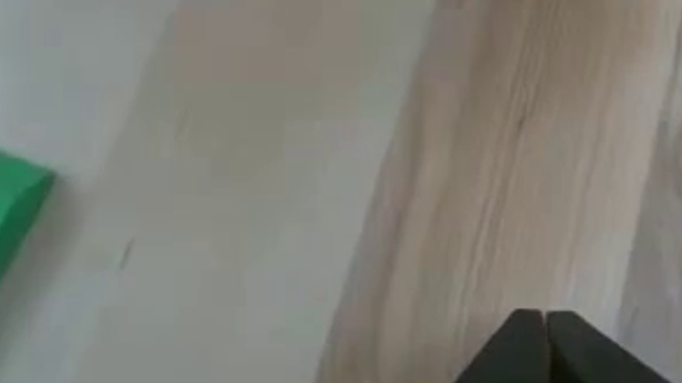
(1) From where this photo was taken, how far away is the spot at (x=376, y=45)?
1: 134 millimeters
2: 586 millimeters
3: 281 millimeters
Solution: 1: 134 millimeters
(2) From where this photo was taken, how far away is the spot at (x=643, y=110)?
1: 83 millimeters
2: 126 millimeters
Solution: 2: 126 millimeters
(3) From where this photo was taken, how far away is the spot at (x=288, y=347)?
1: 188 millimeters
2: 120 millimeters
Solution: 2: 120 millimeters
